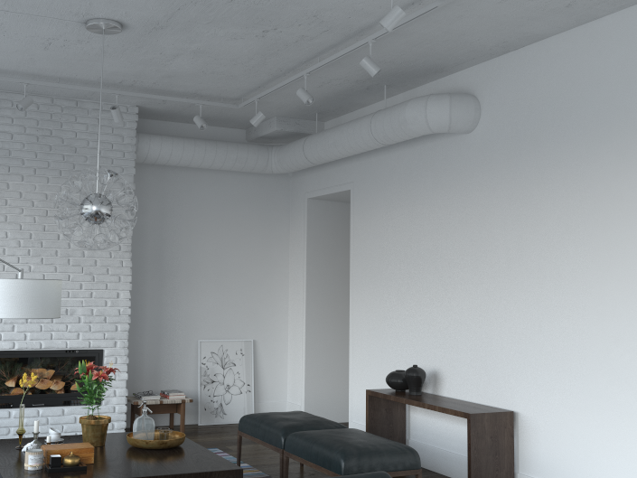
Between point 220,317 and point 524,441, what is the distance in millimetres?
3925

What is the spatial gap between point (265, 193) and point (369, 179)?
174 cm

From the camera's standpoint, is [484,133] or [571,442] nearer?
[571,442]

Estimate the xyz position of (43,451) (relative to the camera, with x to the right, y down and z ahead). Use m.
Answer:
(-1.60, 1.24, 4.63)

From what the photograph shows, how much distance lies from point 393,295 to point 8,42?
152 inches

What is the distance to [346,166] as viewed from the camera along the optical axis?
8095mm

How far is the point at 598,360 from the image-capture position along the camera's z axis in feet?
17.0

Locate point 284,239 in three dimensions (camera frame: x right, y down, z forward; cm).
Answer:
(-39, 1, 913)

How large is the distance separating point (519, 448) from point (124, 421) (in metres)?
3.73

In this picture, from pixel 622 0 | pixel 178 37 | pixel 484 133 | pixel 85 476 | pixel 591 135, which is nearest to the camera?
pixel 85 476

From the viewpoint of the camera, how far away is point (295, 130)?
8.38 m

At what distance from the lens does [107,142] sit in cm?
764

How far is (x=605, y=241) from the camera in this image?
517 cm

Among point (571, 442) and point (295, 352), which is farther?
point (295, 352)

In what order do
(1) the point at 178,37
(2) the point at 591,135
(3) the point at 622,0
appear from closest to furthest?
(3) the point at 622,0 < (2) the point at 591,135 < (1) the point at 178,37

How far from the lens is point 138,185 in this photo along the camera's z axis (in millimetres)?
8362

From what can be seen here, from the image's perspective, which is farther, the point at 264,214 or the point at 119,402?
the point at 264,214

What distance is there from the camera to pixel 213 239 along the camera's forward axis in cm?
873

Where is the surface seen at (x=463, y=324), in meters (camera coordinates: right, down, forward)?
(1.13, 0.67, 6.37)

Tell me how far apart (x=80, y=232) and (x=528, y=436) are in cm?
335

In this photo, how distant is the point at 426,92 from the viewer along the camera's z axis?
6.93 meters

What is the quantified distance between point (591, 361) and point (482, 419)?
0.86 meters

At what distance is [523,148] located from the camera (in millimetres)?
5845
